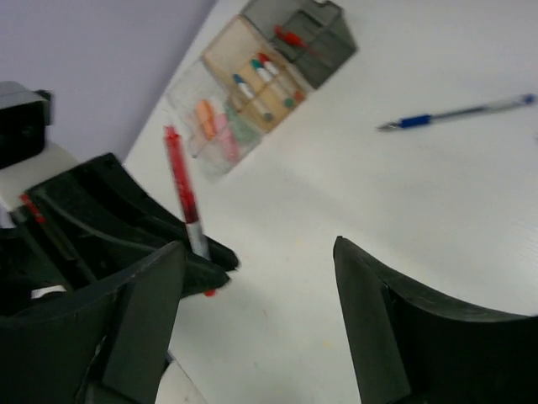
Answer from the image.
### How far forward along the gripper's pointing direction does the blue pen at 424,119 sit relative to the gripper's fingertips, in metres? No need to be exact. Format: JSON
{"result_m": 0.20}

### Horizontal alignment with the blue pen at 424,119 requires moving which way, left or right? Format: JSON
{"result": "right"}

